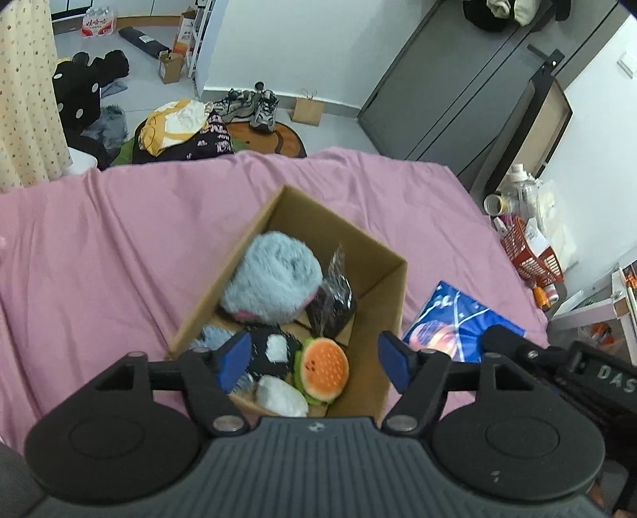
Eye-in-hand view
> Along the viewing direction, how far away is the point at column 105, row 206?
Close to 10.6 inches.
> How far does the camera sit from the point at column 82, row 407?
About 2.0 inches.
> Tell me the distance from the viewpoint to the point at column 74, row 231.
Roughly 9.7 inches from the viewpoint.
